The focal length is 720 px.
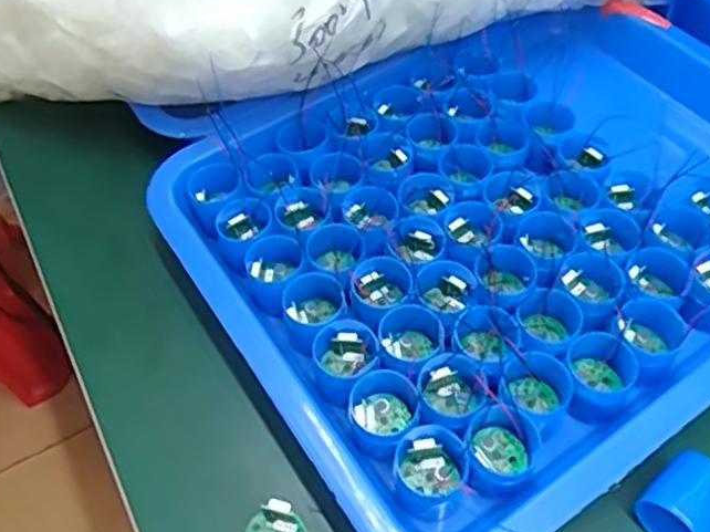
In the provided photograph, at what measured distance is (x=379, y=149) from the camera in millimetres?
391

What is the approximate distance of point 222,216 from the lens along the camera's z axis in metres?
0.369

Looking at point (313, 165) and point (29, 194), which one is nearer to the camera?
point (313, 165)

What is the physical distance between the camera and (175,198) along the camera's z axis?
0.372 m

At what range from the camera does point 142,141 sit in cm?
42.2

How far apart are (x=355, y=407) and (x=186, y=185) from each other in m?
0.150

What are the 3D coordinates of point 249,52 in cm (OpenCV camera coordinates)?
(-5.2, -10.5, 34.8)

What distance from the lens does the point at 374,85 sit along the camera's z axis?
416mm

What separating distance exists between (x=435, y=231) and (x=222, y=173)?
0.117 meters

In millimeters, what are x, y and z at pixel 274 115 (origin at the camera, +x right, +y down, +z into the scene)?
(-46, -86, 404)

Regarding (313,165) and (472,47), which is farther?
(472,47)

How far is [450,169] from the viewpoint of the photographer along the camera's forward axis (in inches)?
15.46

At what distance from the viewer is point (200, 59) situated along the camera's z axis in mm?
352

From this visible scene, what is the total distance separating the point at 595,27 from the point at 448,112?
126mm

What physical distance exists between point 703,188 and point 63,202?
0.378 meters

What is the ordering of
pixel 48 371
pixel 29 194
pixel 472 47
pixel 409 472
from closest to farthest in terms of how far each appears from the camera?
pixel 409 472 < pixel 472 47 < pixel 29 194 < pixel 48 371

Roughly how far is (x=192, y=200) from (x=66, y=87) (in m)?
0.107

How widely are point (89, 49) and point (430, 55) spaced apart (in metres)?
0.193

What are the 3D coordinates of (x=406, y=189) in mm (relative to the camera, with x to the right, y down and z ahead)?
(27, -41, 383)

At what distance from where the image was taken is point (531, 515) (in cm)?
27.8

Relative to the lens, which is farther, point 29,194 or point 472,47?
point 29,194

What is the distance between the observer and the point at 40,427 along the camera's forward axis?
112.9cm

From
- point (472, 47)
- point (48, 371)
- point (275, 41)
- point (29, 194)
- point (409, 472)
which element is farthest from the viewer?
point (48, 371)
